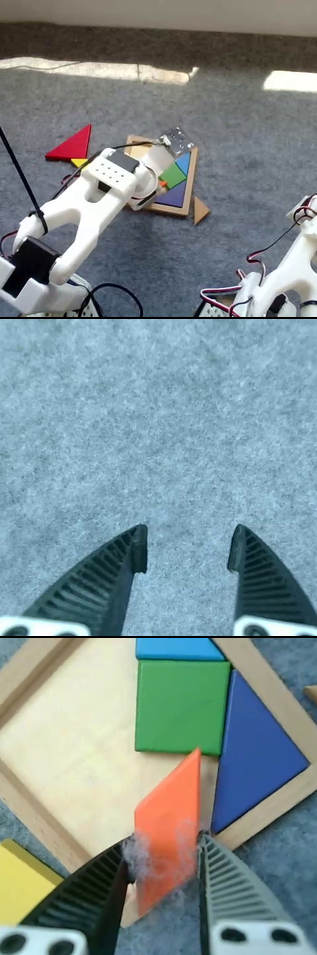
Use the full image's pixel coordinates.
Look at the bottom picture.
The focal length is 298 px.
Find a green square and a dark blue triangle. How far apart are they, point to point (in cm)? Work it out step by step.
Green square: pixel (182, 707), depth ≈ 11.3 cm
Dark blue triangle: pixel (254, 764), depth ≈ 11.4 cm
Difference in the image plane ≈ 3.5 cm
Depth difference = 11.4 - 11.3 = 0.1 cm
Total distance = sqrt(difference in the image plane^2 + depth difference^2) = sqrt(3.5^2 + 0.1^2) = 3.5 cm
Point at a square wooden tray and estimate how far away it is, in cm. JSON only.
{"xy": [63, 764], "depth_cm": 13.0}
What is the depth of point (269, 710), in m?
0.11
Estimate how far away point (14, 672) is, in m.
0.12
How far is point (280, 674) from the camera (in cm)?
11.1
